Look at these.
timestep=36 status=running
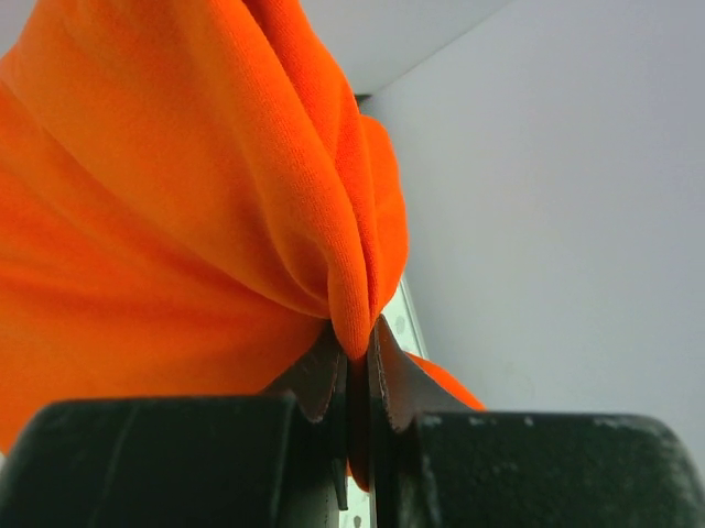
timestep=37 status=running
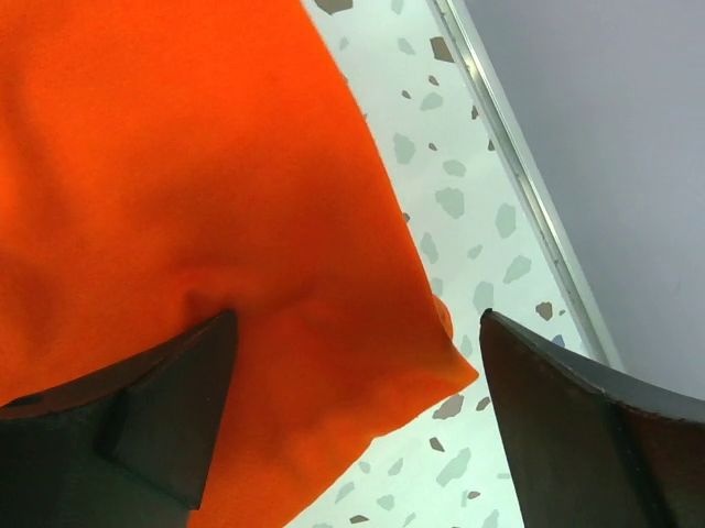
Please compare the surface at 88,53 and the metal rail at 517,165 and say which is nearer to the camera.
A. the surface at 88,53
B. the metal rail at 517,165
A. the surface at 88,53
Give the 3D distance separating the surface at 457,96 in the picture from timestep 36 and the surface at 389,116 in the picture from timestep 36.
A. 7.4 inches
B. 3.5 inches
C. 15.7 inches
B. 3.5 inches
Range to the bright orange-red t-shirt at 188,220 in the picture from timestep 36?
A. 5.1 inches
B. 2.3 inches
A. 5.1 inches
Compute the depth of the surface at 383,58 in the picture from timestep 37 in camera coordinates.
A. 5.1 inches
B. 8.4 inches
B. 8.4 inches
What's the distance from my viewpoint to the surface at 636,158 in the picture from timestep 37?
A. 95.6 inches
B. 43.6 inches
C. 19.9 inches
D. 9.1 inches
D. 9.1 inches
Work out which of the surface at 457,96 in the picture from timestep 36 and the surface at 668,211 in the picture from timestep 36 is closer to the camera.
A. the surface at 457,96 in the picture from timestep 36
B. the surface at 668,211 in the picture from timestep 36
B. the surface at 668,211 in the picture from timestep 36
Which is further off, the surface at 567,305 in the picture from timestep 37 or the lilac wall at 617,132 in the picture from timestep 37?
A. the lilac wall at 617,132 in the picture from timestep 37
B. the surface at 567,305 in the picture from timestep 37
B. the surface at 567,305 in the picture from timestep 37
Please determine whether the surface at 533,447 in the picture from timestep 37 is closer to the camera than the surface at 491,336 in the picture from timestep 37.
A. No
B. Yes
B. Yes
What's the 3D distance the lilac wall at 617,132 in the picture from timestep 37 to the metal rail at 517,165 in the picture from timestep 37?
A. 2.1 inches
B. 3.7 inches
A. 2.1 inches
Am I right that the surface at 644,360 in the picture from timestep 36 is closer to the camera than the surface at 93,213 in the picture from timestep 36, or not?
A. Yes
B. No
B. No
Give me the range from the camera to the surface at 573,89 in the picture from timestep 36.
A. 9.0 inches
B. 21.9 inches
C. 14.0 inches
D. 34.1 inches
C. 14.0 inches
